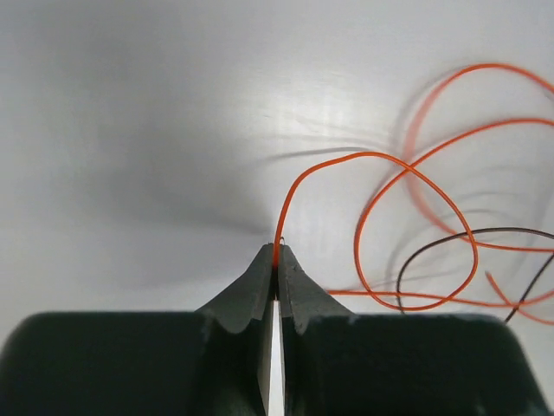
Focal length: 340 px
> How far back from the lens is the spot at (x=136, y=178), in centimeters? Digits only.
14.2
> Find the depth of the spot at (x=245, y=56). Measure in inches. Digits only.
5.3
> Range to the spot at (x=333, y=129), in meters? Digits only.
0.152
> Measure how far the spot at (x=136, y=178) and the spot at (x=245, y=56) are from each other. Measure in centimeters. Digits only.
6.7
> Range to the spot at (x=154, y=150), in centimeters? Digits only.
14.0
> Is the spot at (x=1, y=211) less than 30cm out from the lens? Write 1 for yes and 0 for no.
1
